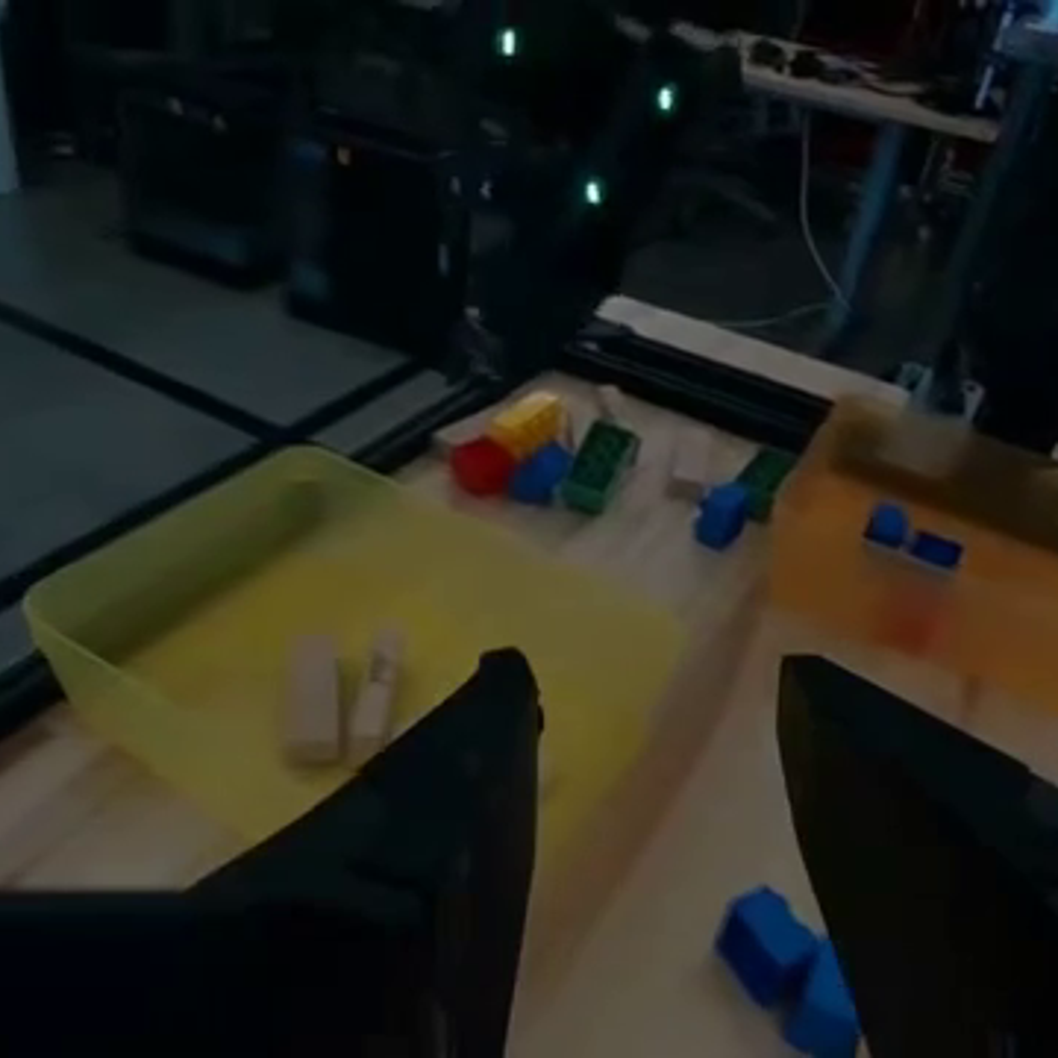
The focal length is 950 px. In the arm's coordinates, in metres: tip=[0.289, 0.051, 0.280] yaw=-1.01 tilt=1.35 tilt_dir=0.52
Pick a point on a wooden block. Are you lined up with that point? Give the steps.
Wooden block: at (315, 721)
Going straight down, the gripper lands: below the image
Offset right in the image ~ -0.091 m
Offset up in the image ~ 0.238 m
Image right, in the arm's axes = (cos(yaw), sin(yaw)) = (cos(-1.01), sin(-1.01)) = (0.532, -0.847)
Image up, in the arm's axes = (-sin(yaw), cos(yaw)) = (0.847, 0.532)
Move = offset right * image right + offset up * image up = -0.091 * (0.532, -0.847) + 0.238 * (0.847, 0.532) = (0.153, 0.204) m
Goal = tip + move = (0.289, 0.051) + (0.153, 0.204) = (0.442, 0.255) m
Distance to move = sqrt(0.153**2 + 0.204**2) = 0.255 m
Lined up (within 0.02 m)? 0.255 >= 0.02, so no
